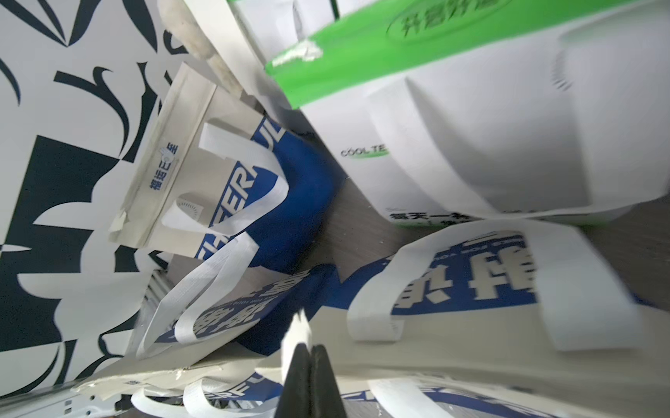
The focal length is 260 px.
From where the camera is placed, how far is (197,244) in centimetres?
31.2

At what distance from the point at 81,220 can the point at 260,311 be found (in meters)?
0.566

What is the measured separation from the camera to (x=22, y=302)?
0.499 meters

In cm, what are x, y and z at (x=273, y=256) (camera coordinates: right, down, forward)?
(-9.1, 6.4, 37.2)

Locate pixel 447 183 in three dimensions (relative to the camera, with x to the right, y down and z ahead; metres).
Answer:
(0.070, -0.015, 0.169)

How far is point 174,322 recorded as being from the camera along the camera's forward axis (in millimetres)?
286

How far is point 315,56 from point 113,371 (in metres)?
0.307

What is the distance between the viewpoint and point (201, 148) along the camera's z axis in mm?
263

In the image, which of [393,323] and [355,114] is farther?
[355,114]

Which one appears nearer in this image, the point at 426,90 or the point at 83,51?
the point at 426,90

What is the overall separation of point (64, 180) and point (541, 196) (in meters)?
0.762

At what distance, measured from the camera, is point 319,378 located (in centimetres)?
7.4

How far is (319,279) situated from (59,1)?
25.32 inches

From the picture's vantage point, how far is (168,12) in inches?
16.36

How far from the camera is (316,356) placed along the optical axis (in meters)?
0.083

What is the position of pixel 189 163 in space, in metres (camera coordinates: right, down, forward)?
(-0.160, -0.046, 0.275)

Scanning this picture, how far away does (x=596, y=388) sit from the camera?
0.090 m

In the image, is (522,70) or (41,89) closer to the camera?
(522,70)

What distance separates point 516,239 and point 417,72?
122mm

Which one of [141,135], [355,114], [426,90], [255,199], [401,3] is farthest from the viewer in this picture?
[141,135]

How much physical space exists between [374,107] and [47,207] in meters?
0.697

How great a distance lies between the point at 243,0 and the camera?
0.245 metres

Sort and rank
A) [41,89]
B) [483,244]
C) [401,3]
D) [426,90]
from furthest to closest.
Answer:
[41,89], [483,244], [426,90], [401,3]
